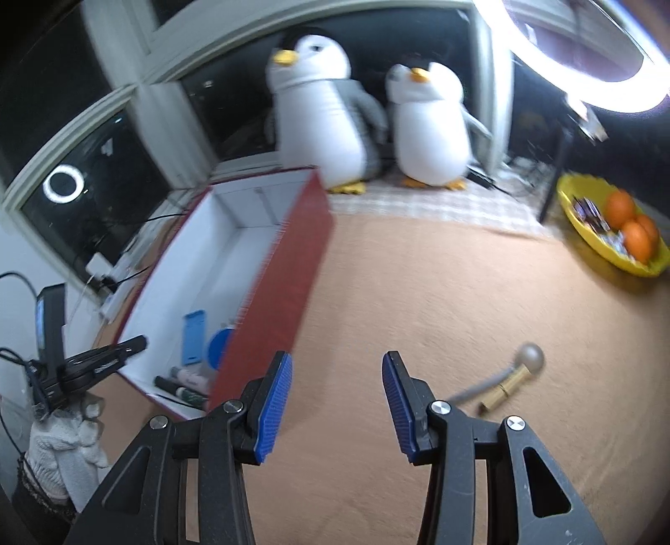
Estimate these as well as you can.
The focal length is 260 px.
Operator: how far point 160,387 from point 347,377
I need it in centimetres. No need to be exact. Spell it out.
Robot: Twenty-five centimetres
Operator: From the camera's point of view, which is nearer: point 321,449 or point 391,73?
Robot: Point 321,449
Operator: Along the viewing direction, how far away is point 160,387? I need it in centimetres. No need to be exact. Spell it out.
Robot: Twenty-seven centimetres
